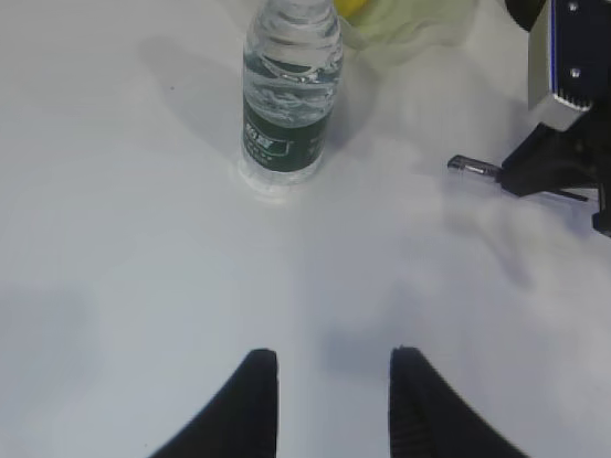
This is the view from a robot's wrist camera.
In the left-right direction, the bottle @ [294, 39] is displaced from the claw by 1.9 centimeters left.
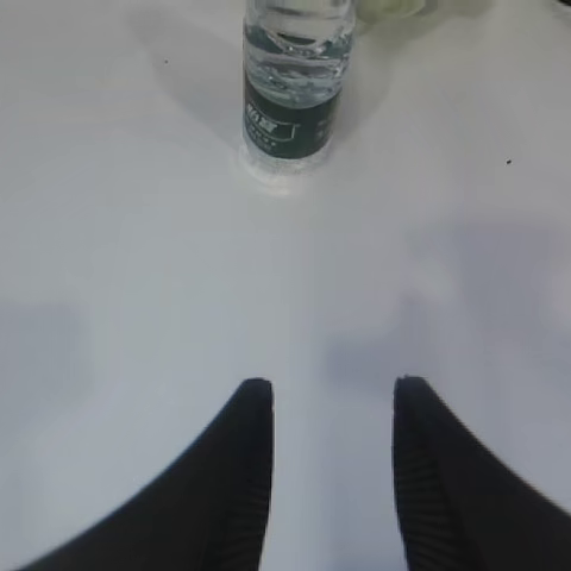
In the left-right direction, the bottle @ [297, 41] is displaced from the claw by 1.6 centimeters left.
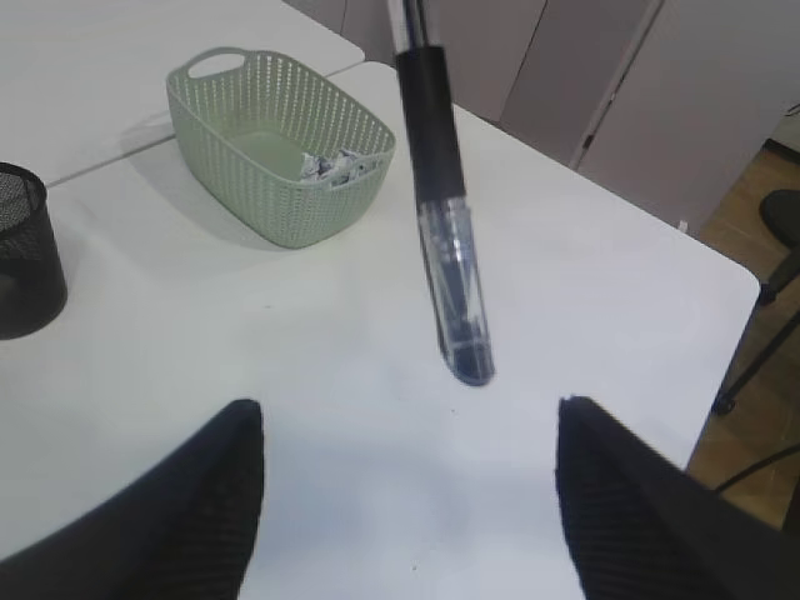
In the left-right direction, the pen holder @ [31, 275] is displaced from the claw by 26.9 centimeters left.
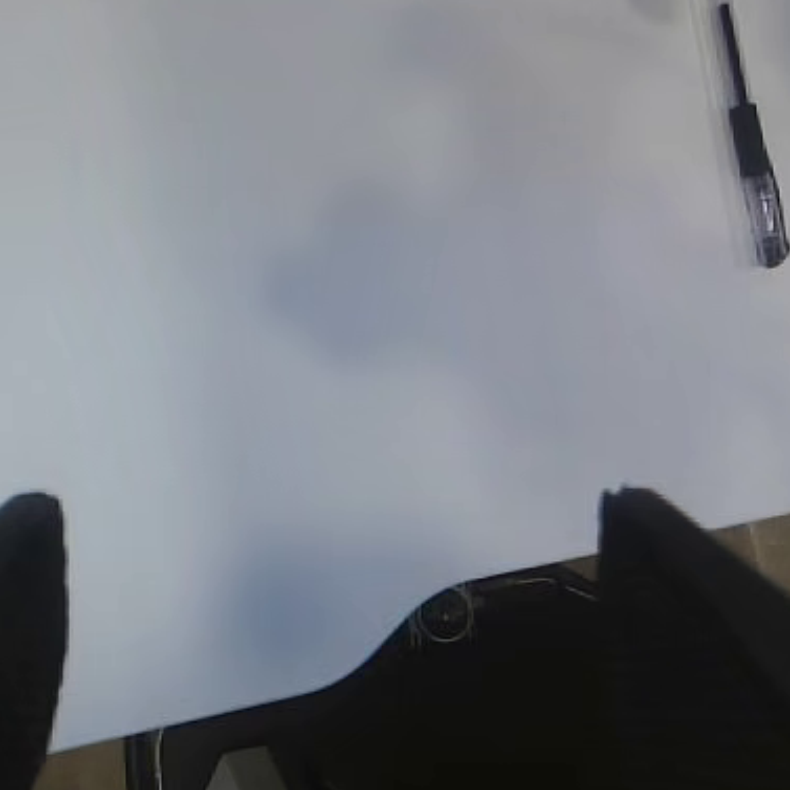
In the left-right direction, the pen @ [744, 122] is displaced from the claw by 17.3 centimeters right.
